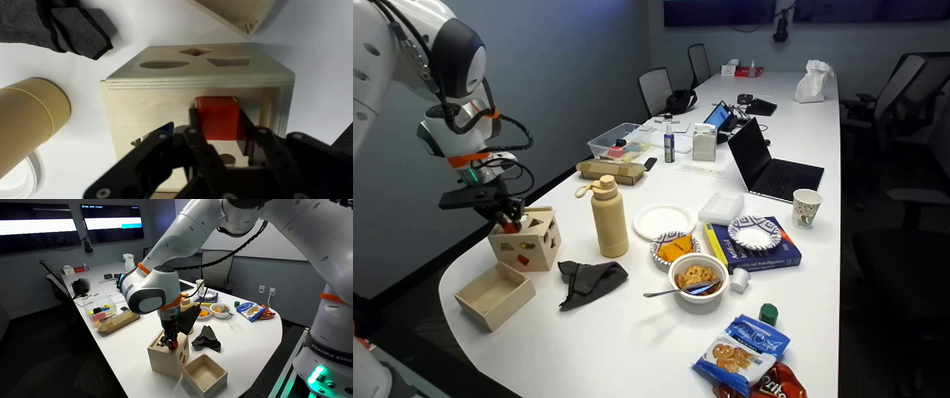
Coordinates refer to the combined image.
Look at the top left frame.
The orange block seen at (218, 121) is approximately 3cm in width.
